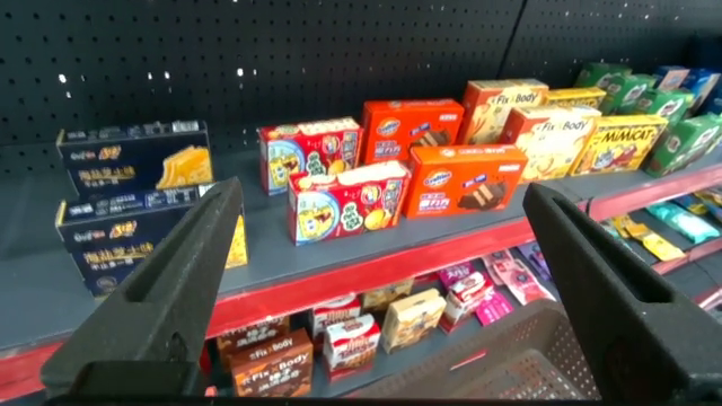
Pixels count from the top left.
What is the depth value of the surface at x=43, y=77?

The camera depth at the surface at x=43, y=77 is 18.2in.

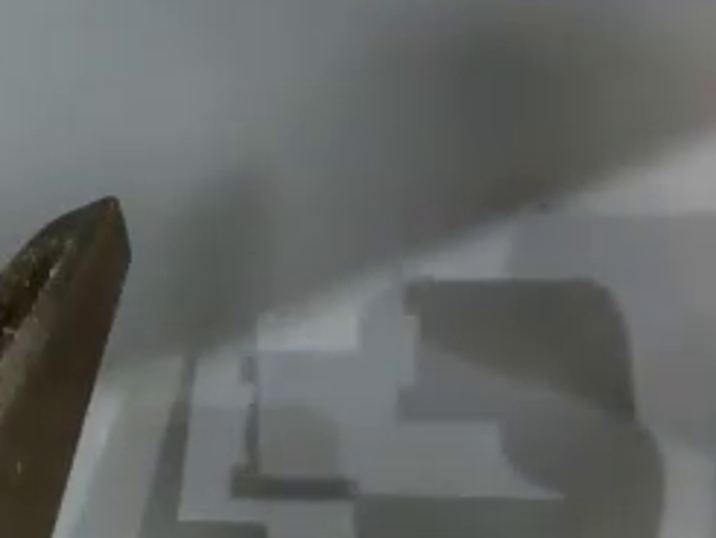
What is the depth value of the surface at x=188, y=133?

The camera depth at the surface at x=188, y=133 is 7.4in.

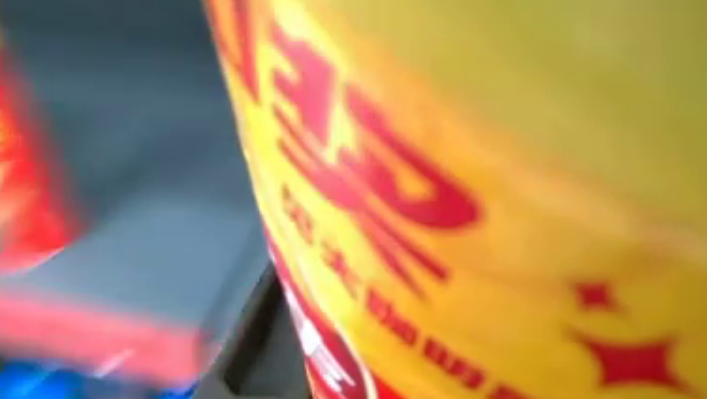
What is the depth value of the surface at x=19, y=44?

The camera depth at the surface at x=19, y=44 is 28.7in.

